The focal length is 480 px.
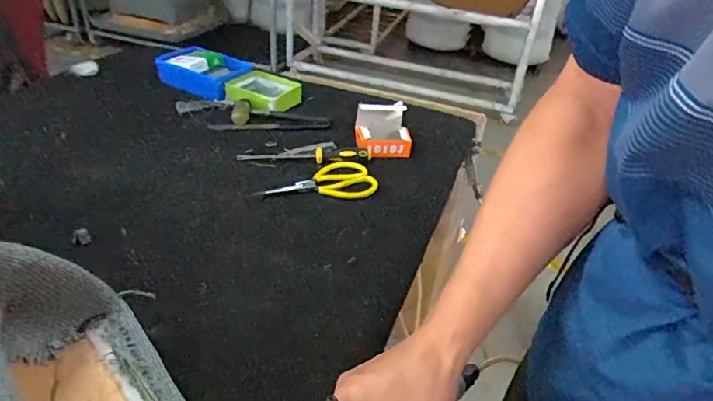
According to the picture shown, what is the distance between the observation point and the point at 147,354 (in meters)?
0.487

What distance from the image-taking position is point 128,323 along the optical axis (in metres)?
0.516

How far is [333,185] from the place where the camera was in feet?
2.800

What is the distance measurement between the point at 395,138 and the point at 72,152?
57.7 cm

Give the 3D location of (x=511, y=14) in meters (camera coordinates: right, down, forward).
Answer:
(0.775, -0.930, 2.424)

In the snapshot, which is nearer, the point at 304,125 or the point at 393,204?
the point at 393,204

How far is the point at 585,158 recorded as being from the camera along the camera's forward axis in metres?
0.377

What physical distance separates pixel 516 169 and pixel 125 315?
1.406ft

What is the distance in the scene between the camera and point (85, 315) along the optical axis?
49.8 cm

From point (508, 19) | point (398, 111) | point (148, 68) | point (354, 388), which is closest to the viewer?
point (354, 388)

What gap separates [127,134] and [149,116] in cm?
12.6

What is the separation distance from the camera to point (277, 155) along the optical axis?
92.8 centimetres

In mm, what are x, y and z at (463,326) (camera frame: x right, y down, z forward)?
(82, 97, 371)

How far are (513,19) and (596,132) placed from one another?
232.8cm

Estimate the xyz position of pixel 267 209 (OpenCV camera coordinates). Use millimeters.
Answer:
(-147, 15, 803)

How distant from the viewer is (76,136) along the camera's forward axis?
2.541 ft

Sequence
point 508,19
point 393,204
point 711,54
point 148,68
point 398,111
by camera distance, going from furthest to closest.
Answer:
point 508,19
point 148,68
point 398,111
point 393,204
point 711,54

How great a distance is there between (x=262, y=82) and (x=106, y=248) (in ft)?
1.877

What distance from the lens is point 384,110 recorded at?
985mm

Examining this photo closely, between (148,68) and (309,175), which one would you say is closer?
(309,175)

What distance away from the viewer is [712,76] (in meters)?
0.207

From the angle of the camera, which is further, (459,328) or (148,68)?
(148,68)

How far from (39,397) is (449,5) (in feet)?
8.034
